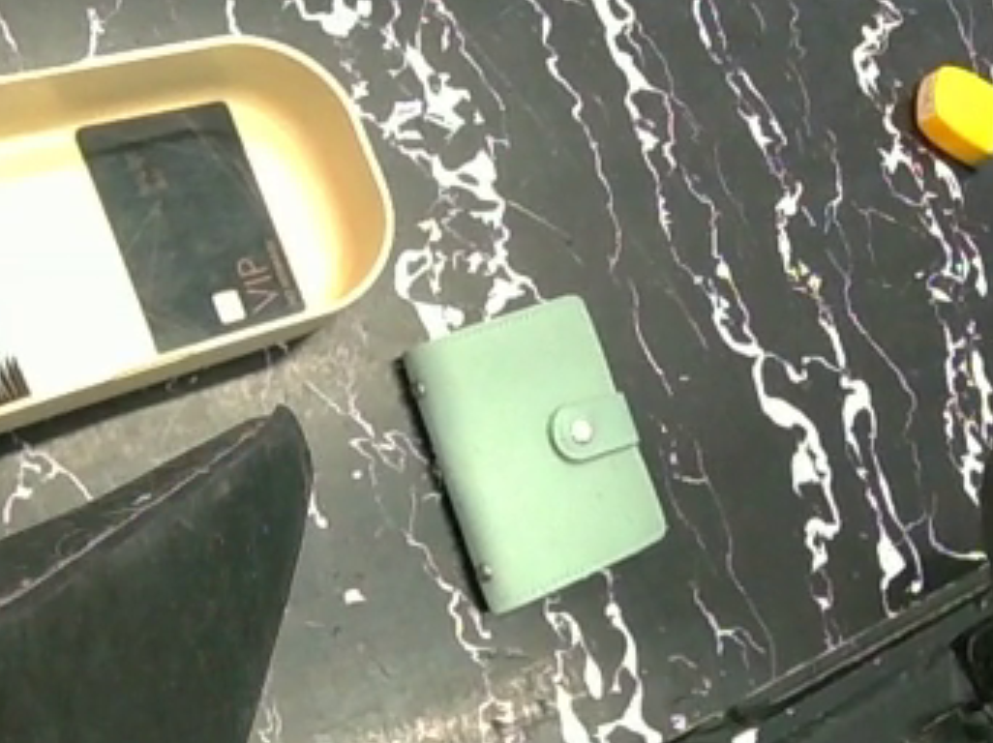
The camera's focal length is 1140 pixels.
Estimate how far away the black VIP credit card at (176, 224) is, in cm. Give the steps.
Physical size ~ 5.1 cm
Edge pixels: (120, 247), (259, 193)
Apparent size = sqrt((259 - 120)**2 + (247 - 193)**2) = 149 px
Depth = focal length * physical size / apparent size = 1140 * 5.1 / 149 = 39.0 cm
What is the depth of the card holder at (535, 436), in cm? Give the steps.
Physical size ~ 10.4 cm
Edge pixels: (492, 319), (583, 576)
Apparent size = sqrt((583 - 492)**2 + (576 - 319)**2) = 273 px
Depth = focal length * physical size / apparent size = 1140 * 10.4 / 273 = 43.4 cm
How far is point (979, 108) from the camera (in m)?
0.61
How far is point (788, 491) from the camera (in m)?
0.51
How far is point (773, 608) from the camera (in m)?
0.49
